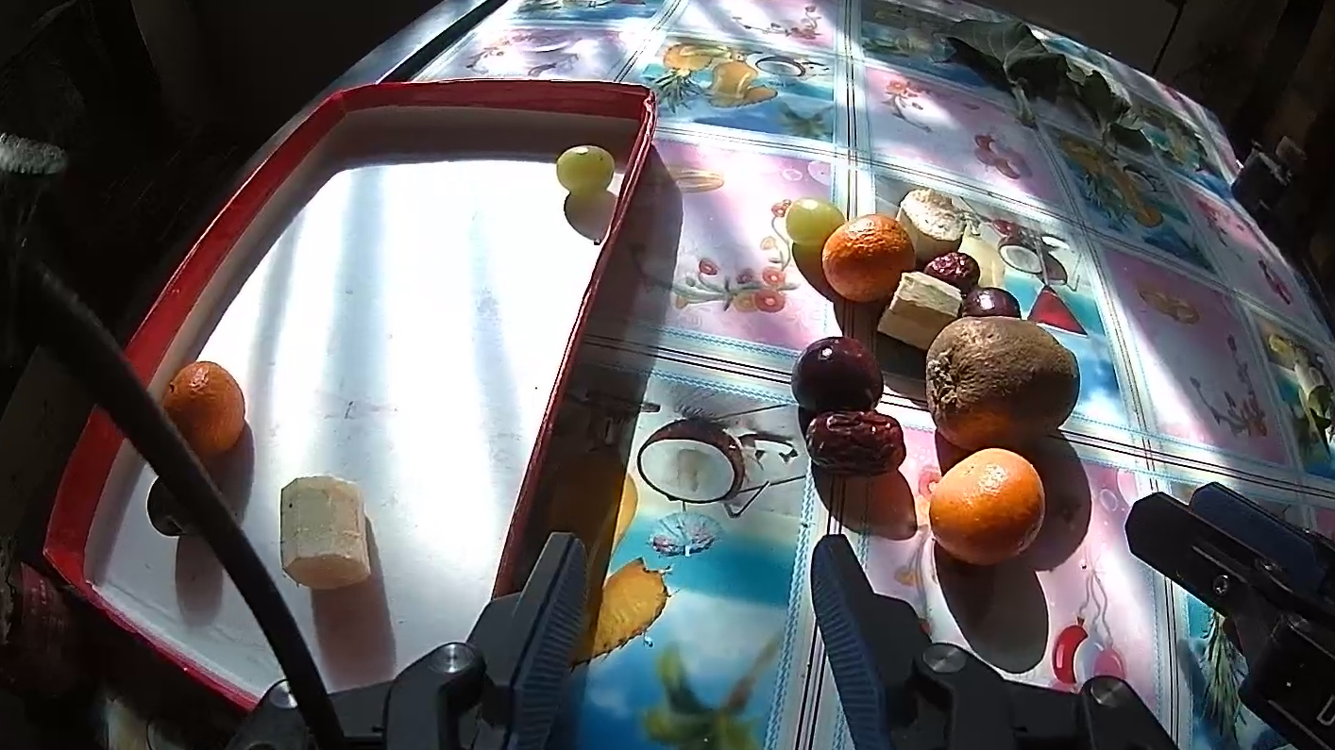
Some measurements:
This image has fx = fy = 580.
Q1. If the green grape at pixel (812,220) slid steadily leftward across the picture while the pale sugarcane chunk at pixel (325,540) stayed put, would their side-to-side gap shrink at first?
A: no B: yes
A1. B

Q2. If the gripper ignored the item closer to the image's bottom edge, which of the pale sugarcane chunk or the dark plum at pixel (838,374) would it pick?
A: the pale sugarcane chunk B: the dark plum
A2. B

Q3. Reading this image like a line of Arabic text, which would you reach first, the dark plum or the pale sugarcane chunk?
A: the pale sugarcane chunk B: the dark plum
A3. B

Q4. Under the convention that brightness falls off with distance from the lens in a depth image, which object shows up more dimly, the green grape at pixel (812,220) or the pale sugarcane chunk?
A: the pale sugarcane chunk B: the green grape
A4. B

